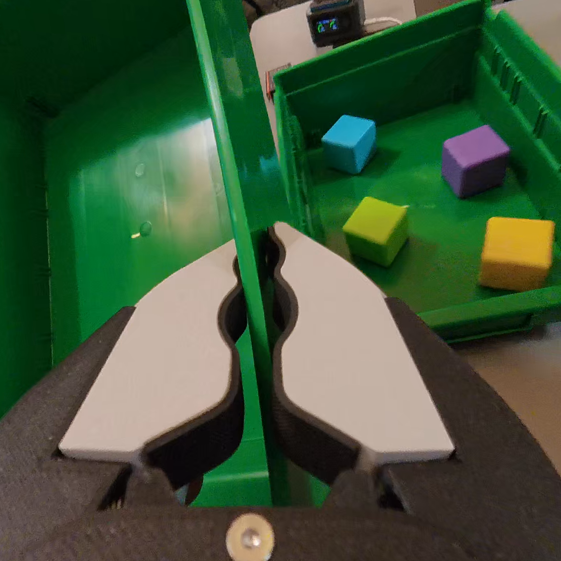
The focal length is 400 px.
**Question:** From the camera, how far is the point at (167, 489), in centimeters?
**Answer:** 5.9 cm

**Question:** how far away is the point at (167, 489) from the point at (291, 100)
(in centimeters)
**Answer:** 44.0 cm

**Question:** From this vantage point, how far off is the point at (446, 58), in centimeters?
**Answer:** 40.3 cm

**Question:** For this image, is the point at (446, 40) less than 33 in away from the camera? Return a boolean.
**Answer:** true

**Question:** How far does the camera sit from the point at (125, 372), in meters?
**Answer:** 0.076 m

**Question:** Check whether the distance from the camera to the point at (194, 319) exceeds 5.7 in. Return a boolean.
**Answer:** false

